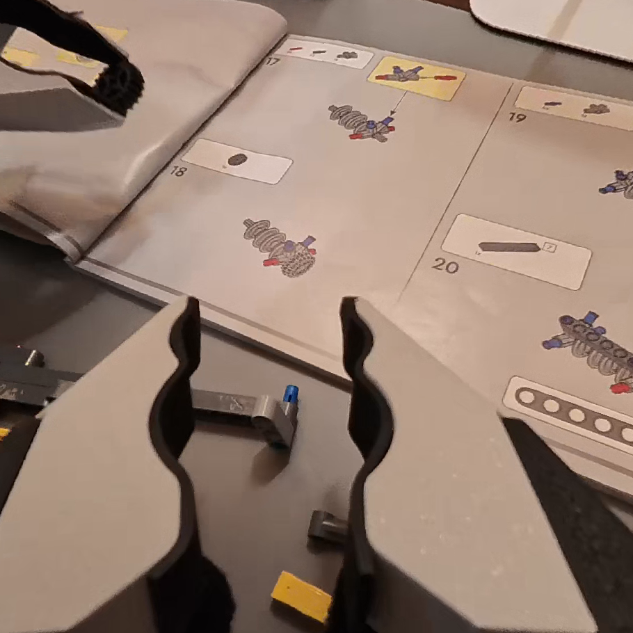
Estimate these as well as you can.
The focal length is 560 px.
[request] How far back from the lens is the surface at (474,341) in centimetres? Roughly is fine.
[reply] 21
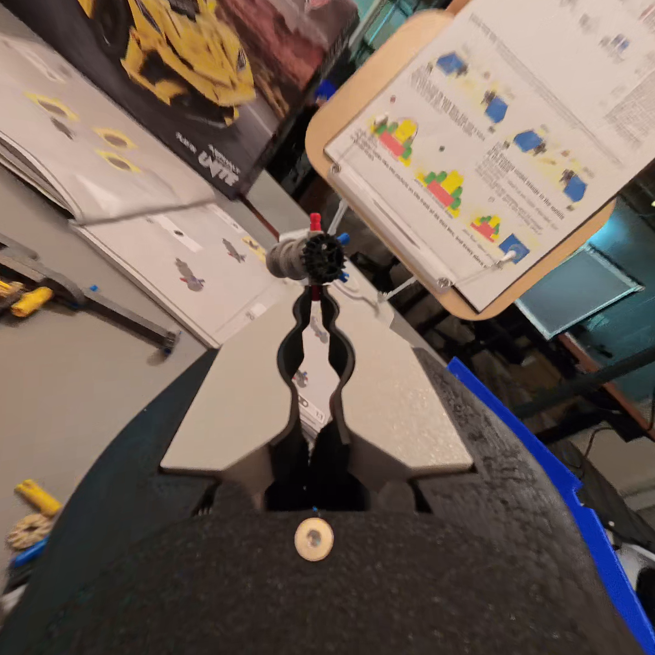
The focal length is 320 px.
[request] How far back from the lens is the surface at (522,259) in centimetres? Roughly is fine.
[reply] 39
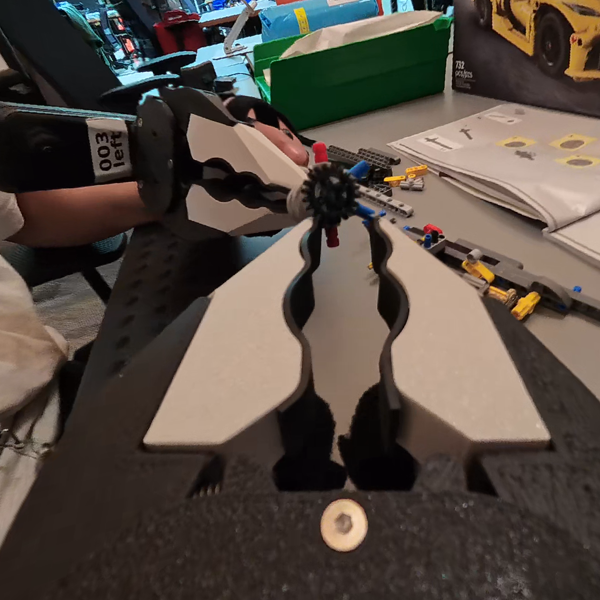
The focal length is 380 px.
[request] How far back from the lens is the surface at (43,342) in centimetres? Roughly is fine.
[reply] 31
